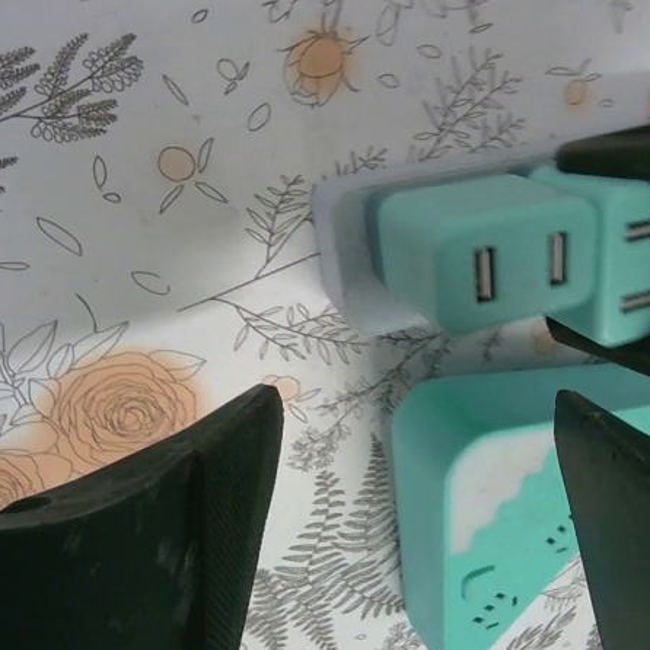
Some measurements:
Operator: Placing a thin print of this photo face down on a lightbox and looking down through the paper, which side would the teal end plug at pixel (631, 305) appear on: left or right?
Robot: left
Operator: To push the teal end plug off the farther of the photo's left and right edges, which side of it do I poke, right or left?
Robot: right
